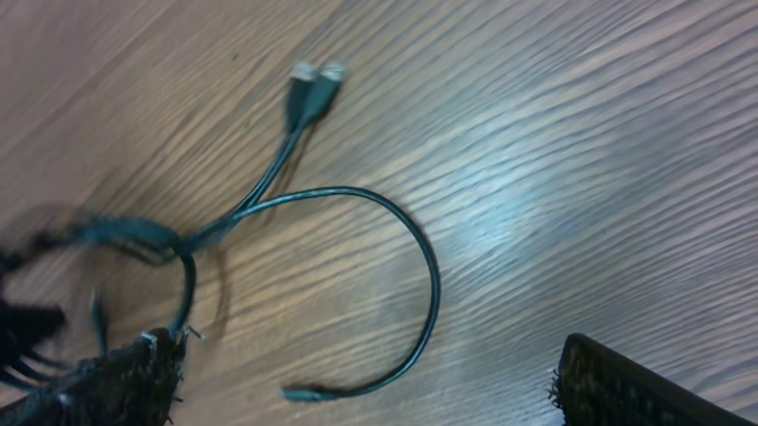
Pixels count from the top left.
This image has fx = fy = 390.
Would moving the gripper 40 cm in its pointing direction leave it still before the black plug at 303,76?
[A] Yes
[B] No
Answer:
[B] No
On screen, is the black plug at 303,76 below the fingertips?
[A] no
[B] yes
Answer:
[A] no
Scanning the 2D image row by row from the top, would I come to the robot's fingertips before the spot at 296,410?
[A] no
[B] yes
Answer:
[B] yes
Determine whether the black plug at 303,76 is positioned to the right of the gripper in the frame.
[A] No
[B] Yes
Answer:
[A] No
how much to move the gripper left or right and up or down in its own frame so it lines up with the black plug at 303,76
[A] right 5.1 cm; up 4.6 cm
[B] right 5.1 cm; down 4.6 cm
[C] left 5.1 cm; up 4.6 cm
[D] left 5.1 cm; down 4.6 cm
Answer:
[C] left 5.1 cm; up 4.6 cm
